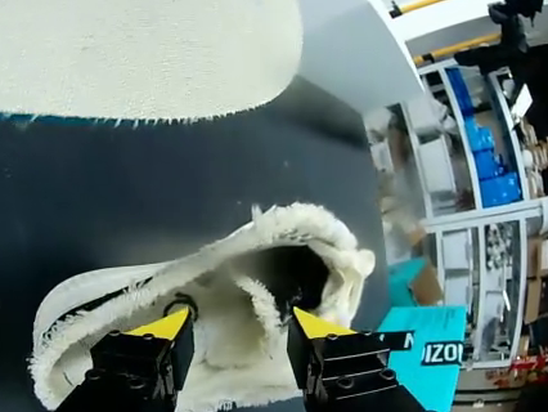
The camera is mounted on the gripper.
depth of the point at <149, 147>: 16.6 cm.
the point at <387, 213> camera distance: 166.6 cm.
range to the point at <34, 343>: 8.5 cm.
